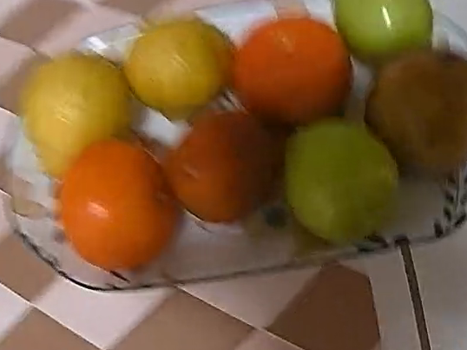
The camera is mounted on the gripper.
Q1. From the camera's view, the brownish fruit at [425, 100] is not on which side of the tangerine at [116, 209]: left or right?
A1. left

Q2. Suppose the tangerine at [116, 209] and the brownish fruit at [425, 100] swapped spots. In the image, which side of the tangerine at [116, 209] would the brownish fruit at [425, 100] then be on: left or right?
A2. left

